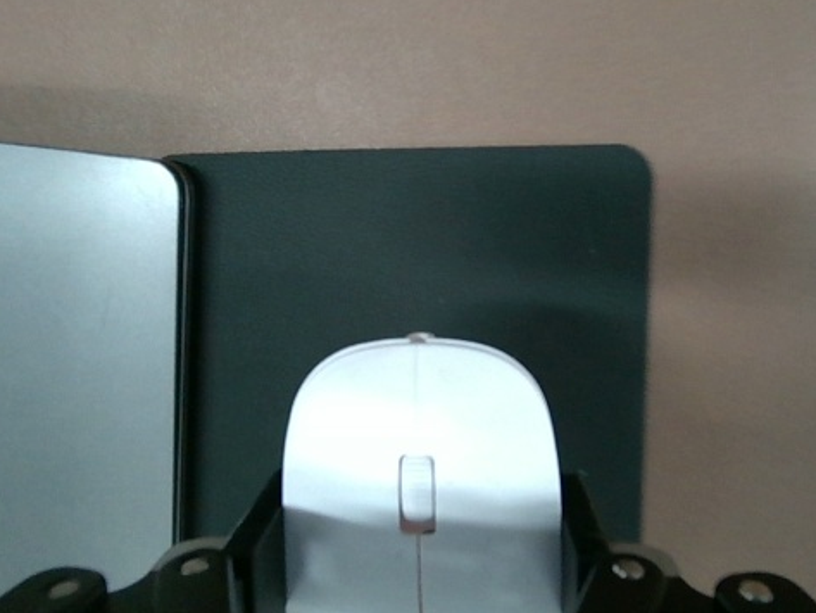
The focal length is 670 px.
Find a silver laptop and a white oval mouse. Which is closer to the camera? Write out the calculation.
Silver laptop: pixel (47, 249), depth ≈ 21.3 cm
White oval mouse: pixel (423, 467), depth ≈ 12.8 cm
Compare the depths: 12.8 < 21.3
Closer: white oval mouse
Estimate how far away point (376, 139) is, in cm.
21.2
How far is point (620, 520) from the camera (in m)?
0.224
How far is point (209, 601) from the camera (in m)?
0.101
